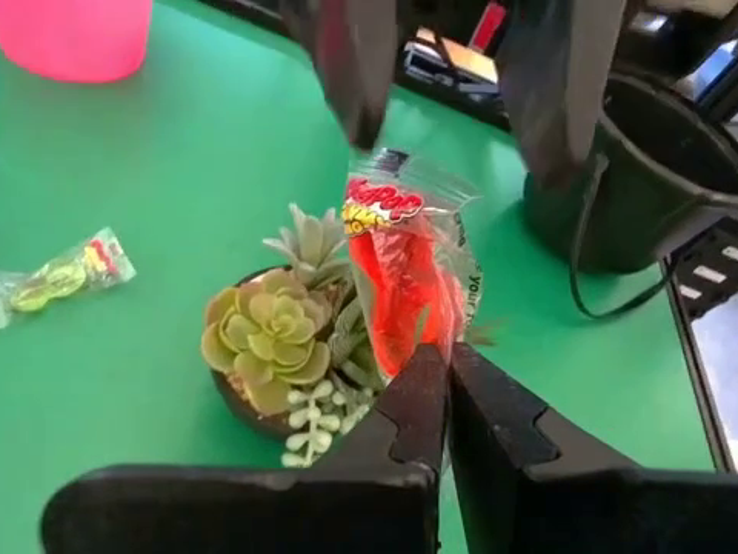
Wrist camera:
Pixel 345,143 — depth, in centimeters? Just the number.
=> 48.0
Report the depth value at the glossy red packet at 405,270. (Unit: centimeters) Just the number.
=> 10.8
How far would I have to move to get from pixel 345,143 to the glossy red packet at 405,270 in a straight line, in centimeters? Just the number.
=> 39.4
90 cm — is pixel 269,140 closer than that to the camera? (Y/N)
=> Y
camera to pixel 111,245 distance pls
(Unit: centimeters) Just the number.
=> 31.7
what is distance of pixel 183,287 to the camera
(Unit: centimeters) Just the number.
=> 32.9
